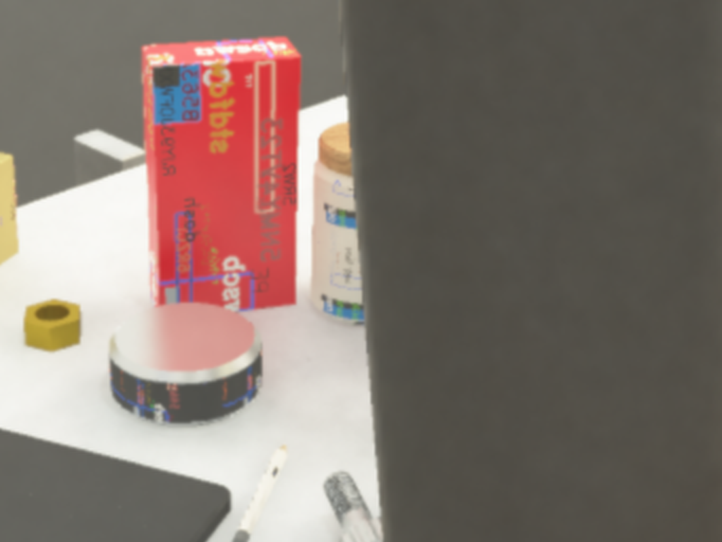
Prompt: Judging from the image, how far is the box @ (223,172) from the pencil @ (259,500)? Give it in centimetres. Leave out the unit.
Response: 22.3

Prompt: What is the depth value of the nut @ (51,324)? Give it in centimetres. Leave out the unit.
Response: 86.0

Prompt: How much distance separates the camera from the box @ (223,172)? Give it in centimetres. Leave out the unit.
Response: 86.8

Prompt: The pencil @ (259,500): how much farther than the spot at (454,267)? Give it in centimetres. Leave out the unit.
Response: 48.0

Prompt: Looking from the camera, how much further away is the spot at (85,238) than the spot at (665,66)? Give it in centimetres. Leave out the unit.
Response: 76.3

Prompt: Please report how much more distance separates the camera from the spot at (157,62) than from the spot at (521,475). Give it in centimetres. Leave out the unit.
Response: 56.9

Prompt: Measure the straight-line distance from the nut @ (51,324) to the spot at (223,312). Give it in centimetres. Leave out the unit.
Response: 10.3

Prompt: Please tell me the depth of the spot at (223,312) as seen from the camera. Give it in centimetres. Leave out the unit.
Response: 84.3

